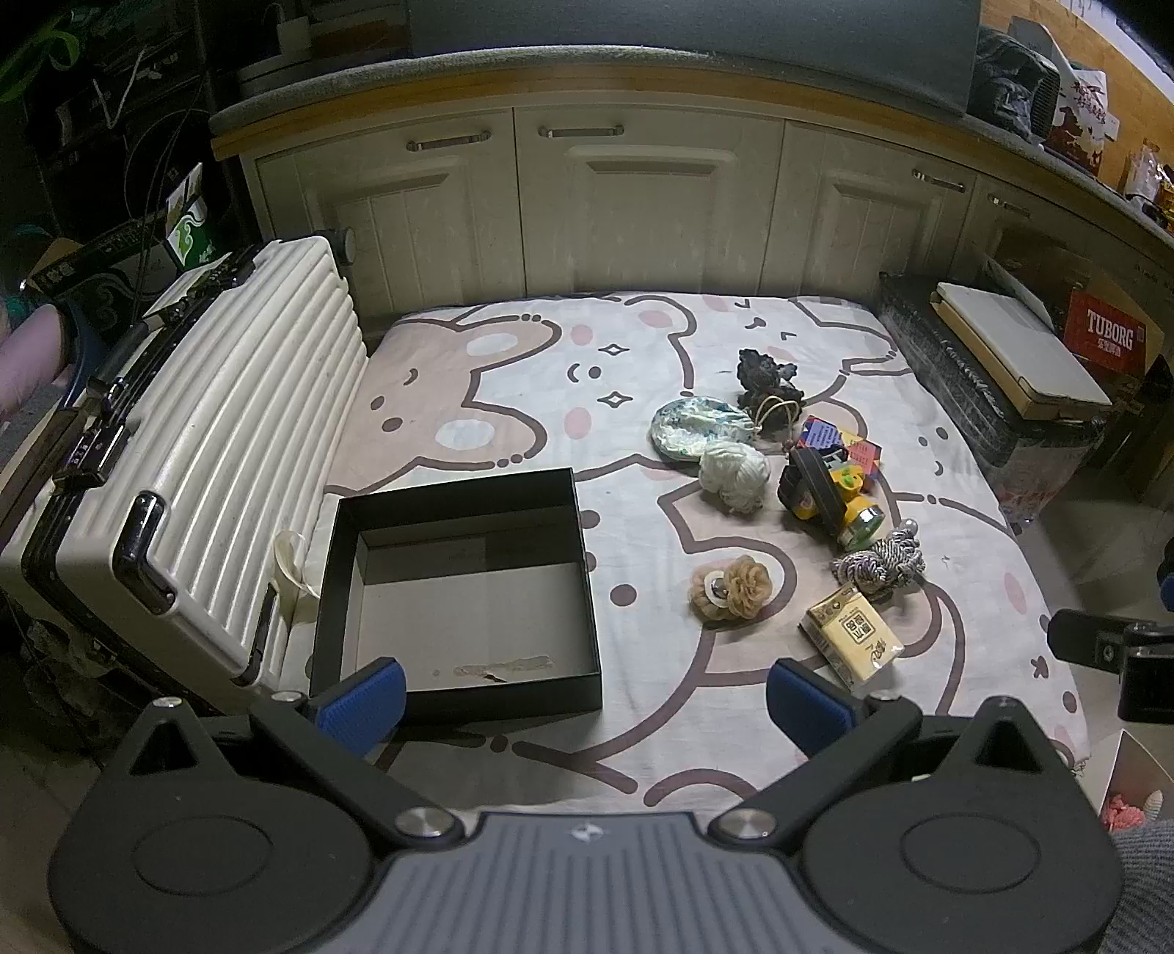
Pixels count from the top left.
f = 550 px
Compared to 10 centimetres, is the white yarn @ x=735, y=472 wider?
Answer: no
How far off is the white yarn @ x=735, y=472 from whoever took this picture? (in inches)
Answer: ~18.3 inches
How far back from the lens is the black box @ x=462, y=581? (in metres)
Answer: ~0.448 metres
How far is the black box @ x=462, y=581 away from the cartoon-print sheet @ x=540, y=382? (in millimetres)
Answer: ~270 millimetres
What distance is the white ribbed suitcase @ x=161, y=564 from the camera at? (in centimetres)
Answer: ~27.4 centimetres
